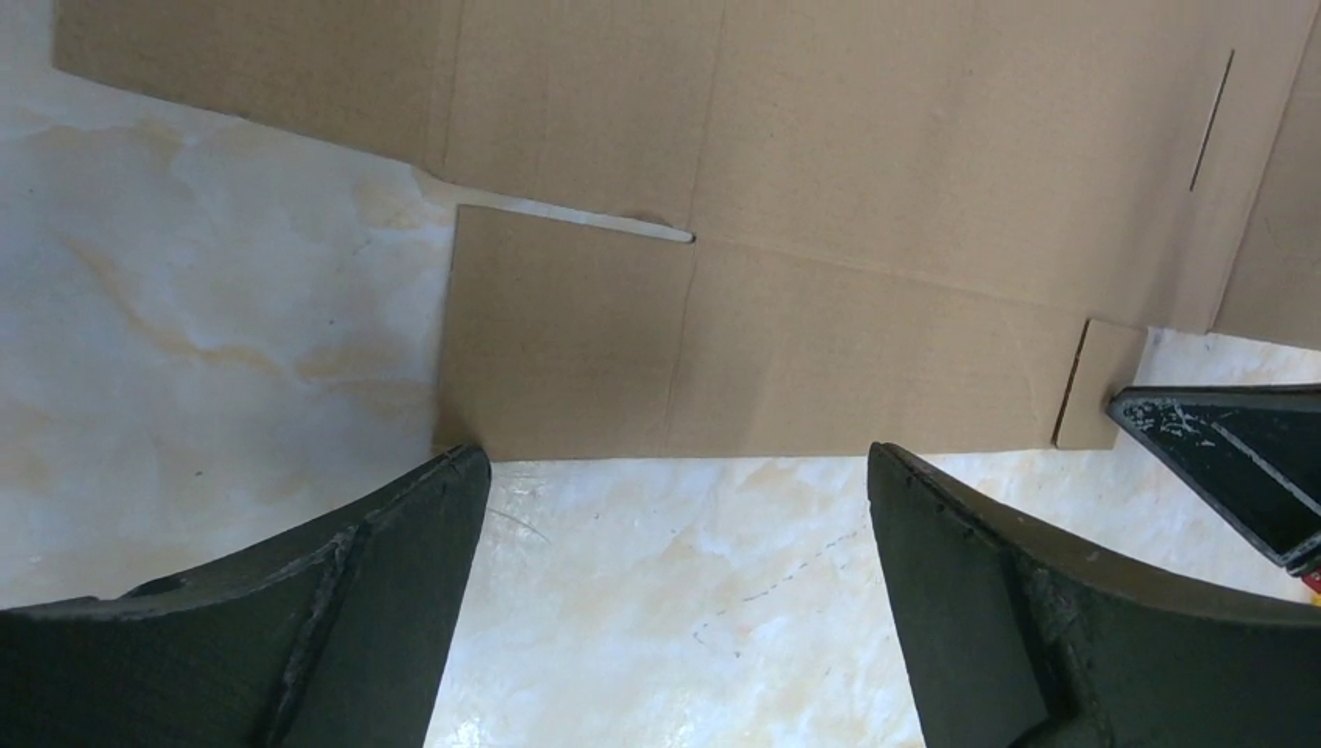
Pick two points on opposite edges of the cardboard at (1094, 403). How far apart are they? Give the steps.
Physical size ≈ 5.7 cm
Edge pixels: (1081, 449), (1118, 326)
Size in the image = √((1118 - 1081)² + (449 - 326)²) = 128 px
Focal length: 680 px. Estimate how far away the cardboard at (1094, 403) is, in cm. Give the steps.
Distance from the camera = focal length × physical size / size in the image = 680 × 5.7 / 128 = 30.3 cm
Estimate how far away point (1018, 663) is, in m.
0.084
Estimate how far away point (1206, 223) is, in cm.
31.1
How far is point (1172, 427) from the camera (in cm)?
27.4
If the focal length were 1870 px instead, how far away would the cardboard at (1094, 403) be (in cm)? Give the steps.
Distance from the camera = focal length × physical size / size in the image = 1870 × 5.7 / 128 = 83.3 cm
